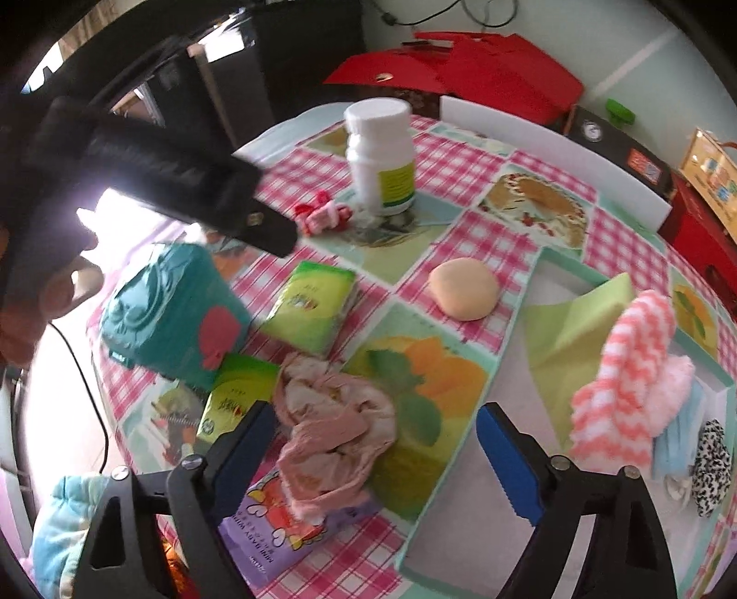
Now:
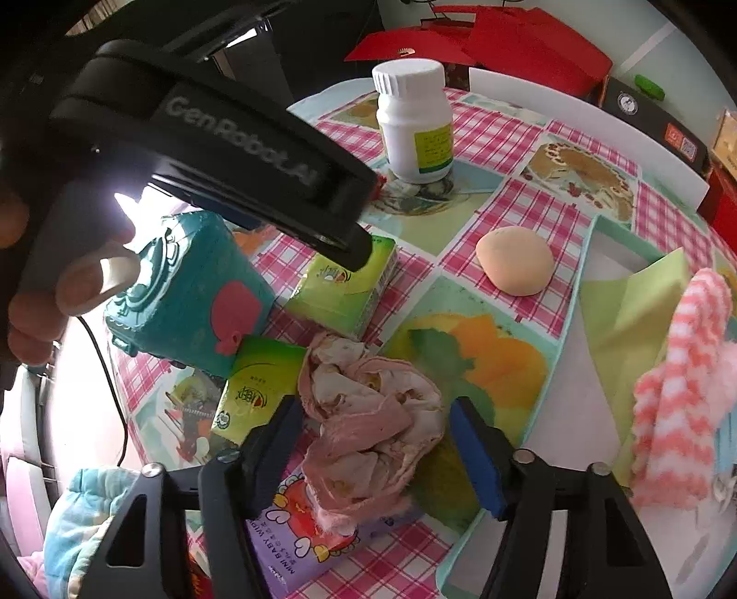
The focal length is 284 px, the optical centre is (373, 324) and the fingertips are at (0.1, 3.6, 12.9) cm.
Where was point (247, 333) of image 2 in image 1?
[228, 351]
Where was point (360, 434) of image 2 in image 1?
[325, 437]
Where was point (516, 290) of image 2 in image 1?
[463, 315]
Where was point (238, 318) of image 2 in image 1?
[221, 338]
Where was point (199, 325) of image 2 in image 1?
[189, 344]
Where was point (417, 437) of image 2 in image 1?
[373, 441]
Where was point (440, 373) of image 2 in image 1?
[393, 387]
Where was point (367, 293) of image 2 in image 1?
[332, 318]
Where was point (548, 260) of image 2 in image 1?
[494, 288]
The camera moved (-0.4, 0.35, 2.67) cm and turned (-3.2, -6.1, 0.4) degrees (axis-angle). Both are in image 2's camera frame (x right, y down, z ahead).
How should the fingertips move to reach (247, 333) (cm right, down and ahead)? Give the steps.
Match in image 1: (228, 351)
Lens distortion: too large to triangulate
Estimated depth ≈ 16.2 cm
Right of the camera ≈ -7.7 cm
Down from the camera ≈ 0.5 cm
From the fingertips = (right, down, depth) − fingertips = (-7.7, 0.5, 16.2) − (0.1, 3.6, 12.9) = (-7.8, -3.1, 3.3) cm
Between the fingers? no
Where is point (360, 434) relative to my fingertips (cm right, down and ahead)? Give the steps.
Match in image 1: (325, 437)
Lens distortion: too large to triangulate
Estimated depth ≈ 11.1 cm
Right of the camera ≈ -0.5 cm
Down from the camera ≈ 4.5 cm
From the fingertips = (right, down, depth) − fingertips = (-0.5, 4.5, 11.1) − (0.1, 3.6, 12.9) = (-0.6, 0.9, -1.8) cm
Between the fingers? yes
